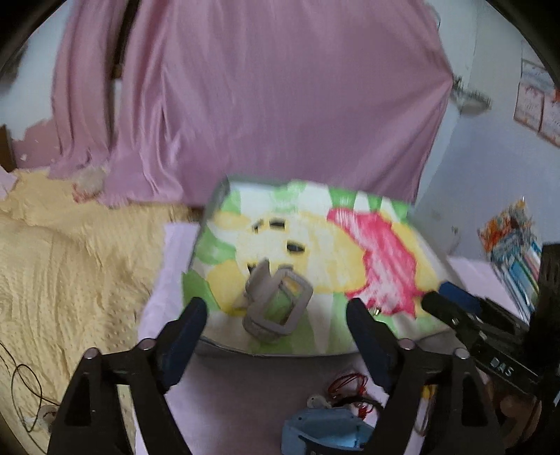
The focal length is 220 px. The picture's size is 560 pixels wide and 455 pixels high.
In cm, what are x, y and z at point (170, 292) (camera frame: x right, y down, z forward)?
(-9.7, 4.4, 17.6)

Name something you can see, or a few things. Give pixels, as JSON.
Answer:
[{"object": "nubby yellow blanket", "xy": [52, 262]}]

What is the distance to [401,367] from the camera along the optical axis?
6.0 centimetres

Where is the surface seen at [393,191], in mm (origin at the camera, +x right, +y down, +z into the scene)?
(660, -297, 1064)

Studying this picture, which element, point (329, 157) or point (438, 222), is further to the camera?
point (438, 222)

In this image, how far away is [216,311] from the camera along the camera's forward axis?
166 mm

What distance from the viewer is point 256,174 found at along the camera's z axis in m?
0.886

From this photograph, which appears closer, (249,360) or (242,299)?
(249,360)

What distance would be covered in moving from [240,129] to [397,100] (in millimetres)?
756

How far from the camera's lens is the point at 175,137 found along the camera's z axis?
2.178 ft

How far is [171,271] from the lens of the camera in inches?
7.56

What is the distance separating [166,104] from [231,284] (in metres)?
0.777

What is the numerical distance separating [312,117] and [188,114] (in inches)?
19.92

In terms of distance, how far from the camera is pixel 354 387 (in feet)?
0.470

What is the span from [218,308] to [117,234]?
1.876 feet

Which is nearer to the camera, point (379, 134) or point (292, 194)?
point (292, 194)

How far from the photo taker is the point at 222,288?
184 mm

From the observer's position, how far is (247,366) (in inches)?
5.75
